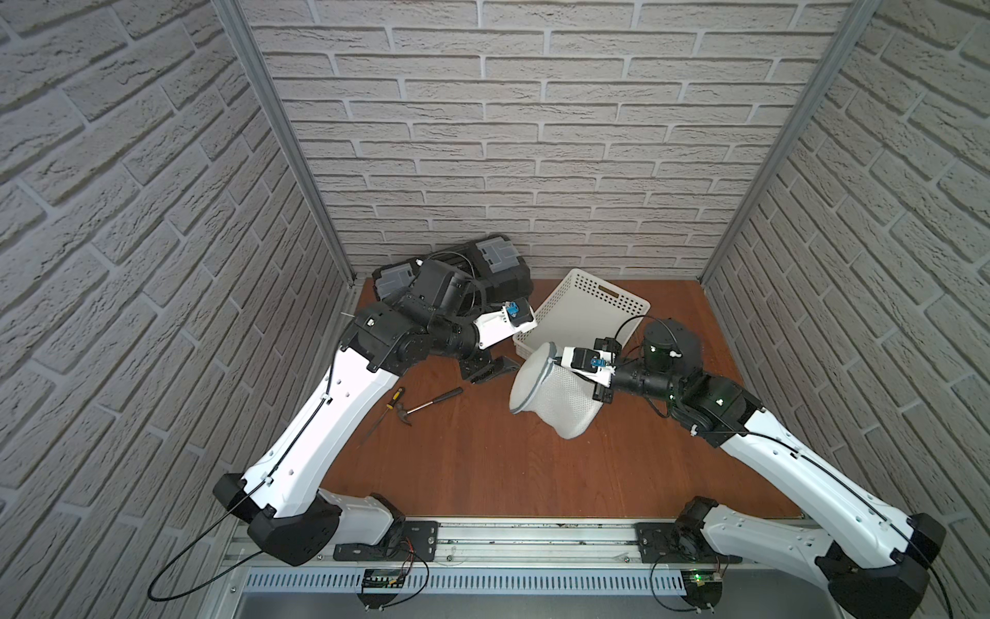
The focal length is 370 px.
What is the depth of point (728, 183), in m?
1.008
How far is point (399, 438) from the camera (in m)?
0.897
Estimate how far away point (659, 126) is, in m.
0.892
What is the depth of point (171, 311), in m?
0.602
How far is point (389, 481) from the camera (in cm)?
83.9
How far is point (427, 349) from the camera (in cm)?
46.7
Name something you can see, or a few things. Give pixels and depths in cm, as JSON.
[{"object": "black handled hammer", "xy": [401, 411], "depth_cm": 92.5}]
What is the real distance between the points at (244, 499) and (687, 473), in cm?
84.0
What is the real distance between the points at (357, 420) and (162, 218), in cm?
48.0
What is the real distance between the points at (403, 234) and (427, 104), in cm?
39.6
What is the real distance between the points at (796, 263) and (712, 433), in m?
0.628
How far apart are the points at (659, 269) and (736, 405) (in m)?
0.841
